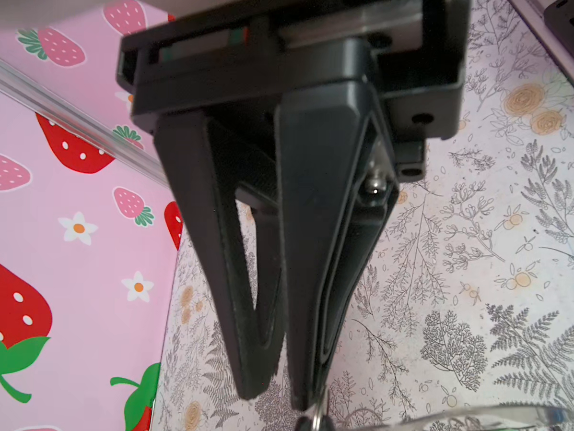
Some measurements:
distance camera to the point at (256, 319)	98 mm
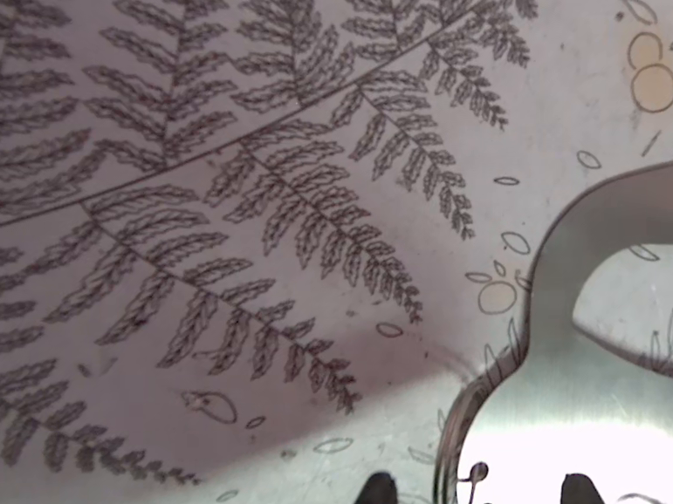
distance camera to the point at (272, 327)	112 mm
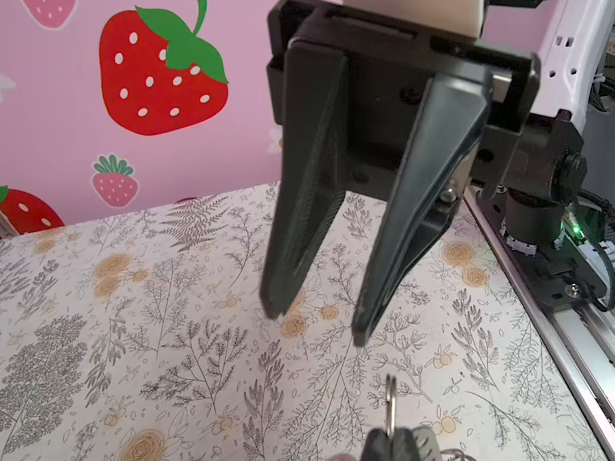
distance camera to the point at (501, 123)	143 mm
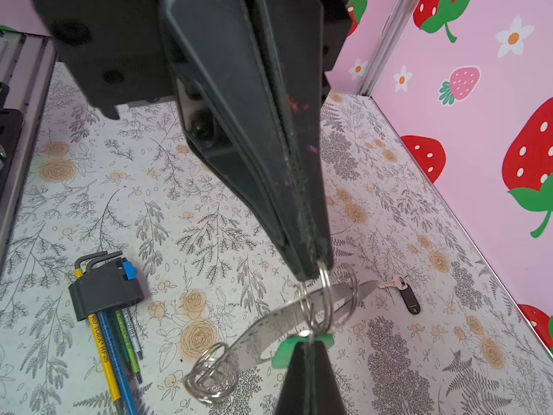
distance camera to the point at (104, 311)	313 mm
